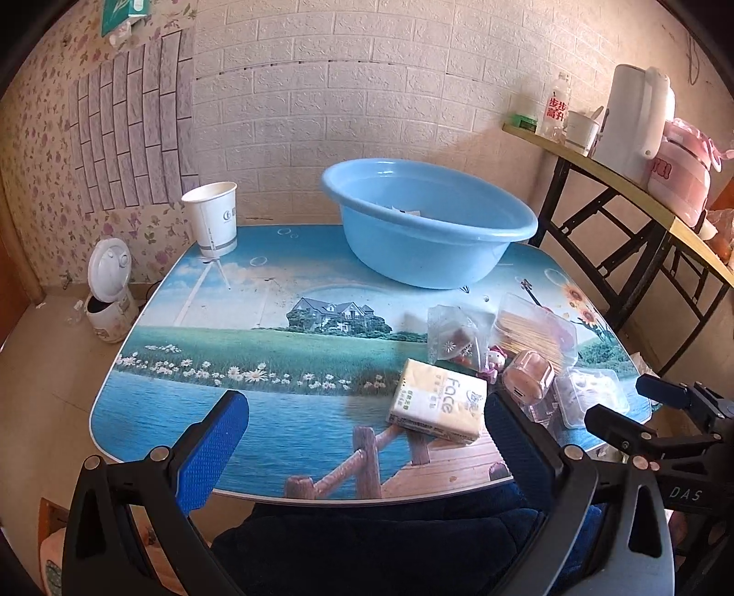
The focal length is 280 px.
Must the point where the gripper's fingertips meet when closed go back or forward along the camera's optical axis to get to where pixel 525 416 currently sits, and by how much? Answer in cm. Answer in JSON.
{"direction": "back", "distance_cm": 5.0}

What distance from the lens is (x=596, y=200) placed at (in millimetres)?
534

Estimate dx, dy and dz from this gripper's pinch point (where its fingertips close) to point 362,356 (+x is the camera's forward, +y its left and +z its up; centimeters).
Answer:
(9.6, 0.3, -0.2)

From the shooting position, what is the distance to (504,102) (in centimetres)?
54.9

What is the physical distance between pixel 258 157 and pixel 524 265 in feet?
2.347

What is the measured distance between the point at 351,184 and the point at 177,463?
0.357 meters

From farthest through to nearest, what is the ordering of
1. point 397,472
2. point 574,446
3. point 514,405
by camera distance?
point 397,472 → point 514,405 → point 574,446

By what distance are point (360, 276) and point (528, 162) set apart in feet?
2.435

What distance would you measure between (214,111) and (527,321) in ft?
2.841

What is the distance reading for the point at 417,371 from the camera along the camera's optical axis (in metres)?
0.191

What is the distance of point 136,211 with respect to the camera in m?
0.724

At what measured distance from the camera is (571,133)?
1.186ft

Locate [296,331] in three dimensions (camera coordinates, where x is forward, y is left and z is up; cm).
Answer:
(24.1, 6.1, -1.8)

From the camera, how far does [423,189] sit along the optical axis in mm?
401

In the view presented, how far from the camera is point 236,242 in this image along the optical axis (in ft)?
1.121

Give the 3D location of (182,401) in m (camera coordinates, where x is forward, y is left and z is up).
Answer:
(0.175, 0.141, -0.069)

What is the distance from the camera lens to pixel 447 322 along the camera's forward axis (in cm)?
22.5

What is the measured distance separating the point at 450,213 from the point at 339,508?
400 millimetres

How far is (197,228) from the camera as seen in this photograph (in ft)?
0.947

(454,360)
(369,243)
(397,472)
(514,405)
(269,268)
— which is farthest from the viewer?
(269,268)

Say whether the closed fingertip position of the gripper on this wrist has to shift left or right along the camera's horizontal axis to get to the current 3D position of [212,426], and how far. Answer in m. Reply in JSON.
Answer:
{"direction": "left", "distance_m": 0.050}

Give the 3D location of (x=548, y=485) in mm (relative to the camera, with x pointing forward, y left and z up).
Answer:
(53, -49, -47)

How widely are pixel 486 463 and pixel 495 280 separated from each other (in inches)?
9.41

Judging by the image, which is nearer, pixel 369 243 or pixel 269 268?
pixel 369 243

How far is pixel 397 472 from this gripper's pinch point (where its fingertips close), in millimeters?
75

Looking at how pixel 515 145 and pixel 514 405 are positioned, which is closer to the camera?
pixel 514 405

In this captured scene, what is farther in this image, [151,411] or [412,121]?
[412,121]
